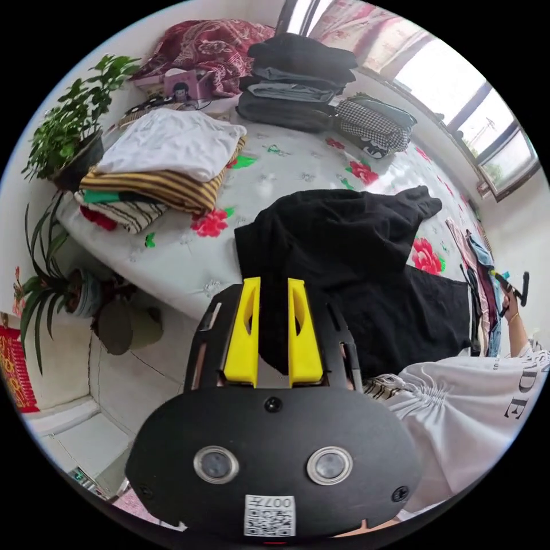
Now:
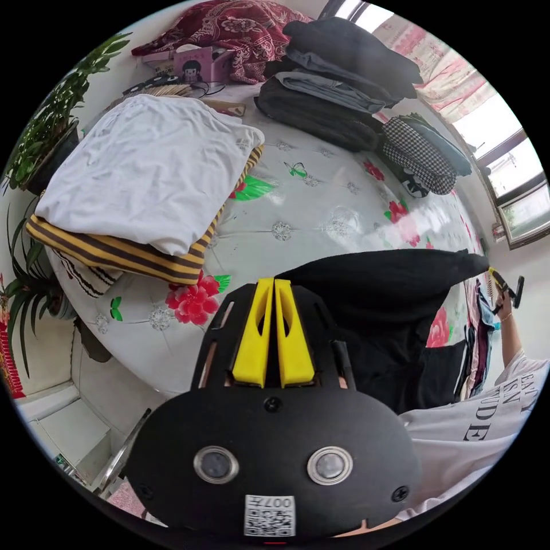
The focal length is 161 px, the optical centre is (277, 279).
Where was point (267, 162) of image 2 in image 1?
[250, 147]
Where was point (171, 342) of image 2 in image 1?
[193, 251]
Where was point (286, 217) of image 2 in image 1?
[267, 174]
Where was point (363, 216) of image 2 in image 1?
[327, 171]
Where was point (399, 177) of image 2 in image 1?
[358, 145]
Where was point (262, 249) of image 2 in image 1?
[253, 192]
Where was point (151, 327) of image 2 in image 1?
[179, 245]
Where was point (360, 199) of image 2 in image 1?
[322, 161]
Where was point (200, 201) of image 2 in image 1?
[214, 160]
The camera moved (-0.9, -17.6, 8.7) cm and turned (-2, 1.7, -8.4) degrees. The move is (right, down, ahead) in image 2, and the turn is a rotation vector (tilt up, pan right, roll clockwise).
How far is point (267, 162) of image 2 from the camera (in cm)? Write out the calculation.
In image 1: (250, 147)
Lens distortion: too large to triangulate
Estimated depth ≈ 28.3 cm
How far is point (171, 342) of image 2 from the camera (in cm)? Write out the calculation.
In image 1: (193, 251)
Lens distortion: too large to triangulate
Estimated depth ≈ 18.9 cm
